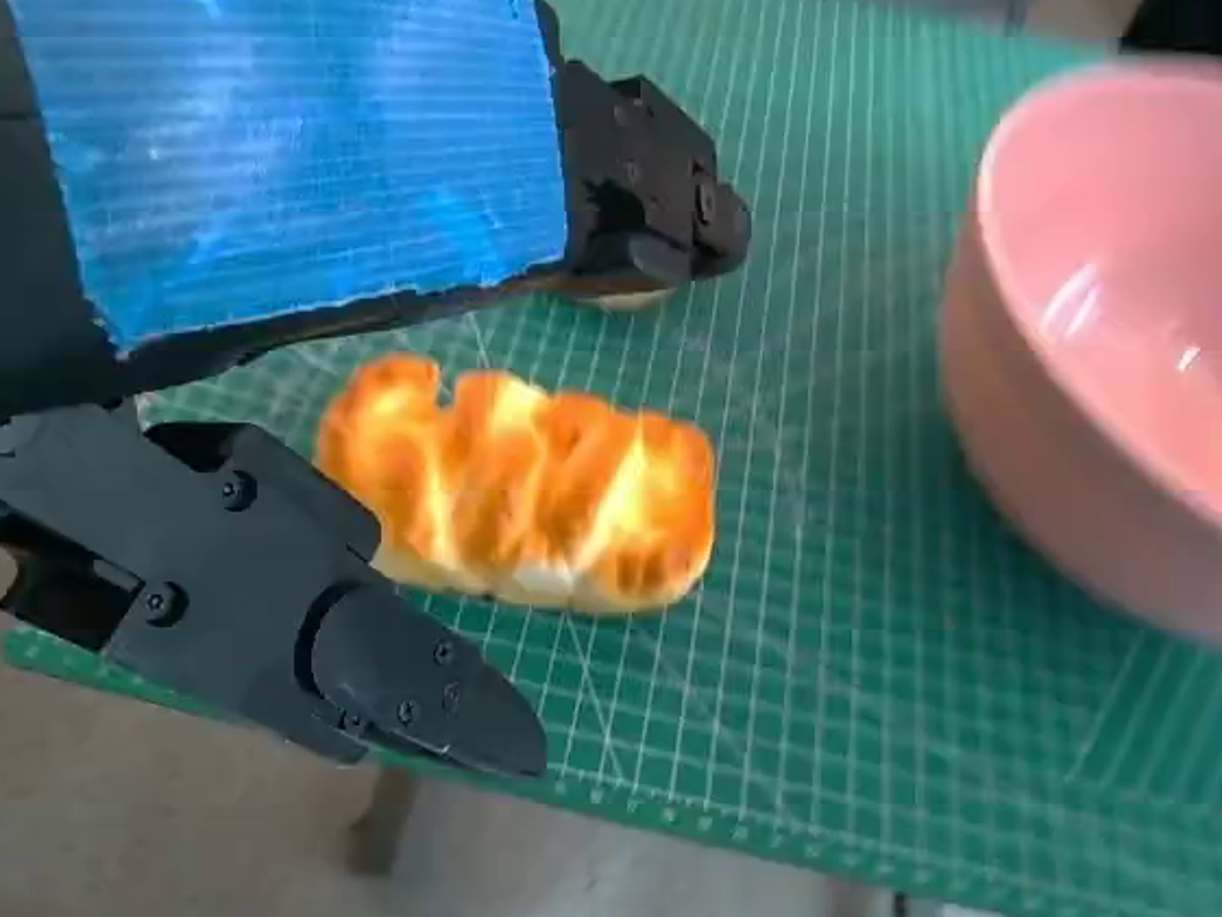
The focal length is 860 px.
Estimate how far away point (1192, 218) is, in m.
0.304
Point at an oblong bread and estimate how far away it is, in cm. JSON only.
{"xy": [515, 482], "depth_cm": 20.6}
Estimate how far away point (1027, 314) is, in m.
0.191
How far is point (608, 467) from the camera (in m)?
0.207
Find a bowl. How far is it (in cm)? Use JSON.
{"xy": [1135, 332], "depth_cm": 31.3}
